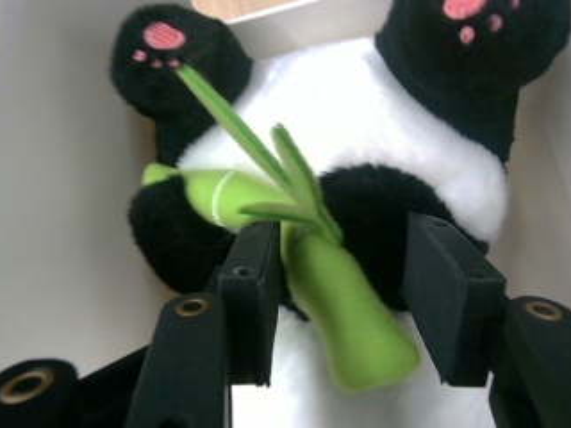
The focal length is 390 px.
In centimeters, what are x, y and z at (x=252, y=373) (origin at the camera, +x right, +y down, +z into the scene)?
(-0.6, 3.1, 7.6)

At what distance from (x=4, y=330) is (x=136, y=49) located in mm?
97

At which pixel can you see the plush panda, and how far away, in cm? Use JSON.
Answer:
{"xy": [355, 116], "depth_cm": 11.2}

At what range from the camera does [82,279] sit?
0.148 metres

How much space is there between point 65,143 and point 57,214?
0.027 meters

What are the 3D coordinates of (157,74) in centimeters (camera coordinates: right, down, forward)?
(-4.1, -4.5, 12.6)

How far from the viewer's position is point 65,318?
0.139 meters

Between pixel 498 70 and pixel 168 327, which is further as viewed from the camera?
pixel 498 70

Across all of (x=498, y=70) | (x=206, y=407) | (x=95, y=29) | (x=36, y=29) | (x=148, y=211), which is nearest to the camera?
(x=206, y=407)

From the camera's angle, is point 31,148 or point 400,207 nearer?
point 400,207

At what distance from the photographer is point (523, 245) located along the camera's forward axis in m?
0.176

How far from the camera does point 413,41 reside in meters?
0.102

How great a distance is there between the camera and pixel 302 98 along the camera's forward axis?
0.402 ft

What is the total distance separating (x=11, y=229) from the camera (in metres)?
0.126

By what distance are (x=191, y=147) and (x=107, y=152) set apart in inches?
2.33

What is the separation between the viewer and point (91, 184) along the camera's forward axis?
0.158 metres

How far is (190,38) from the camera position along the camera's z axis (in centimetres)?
12.8

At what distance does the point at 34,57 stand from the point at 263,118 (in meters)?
0.086
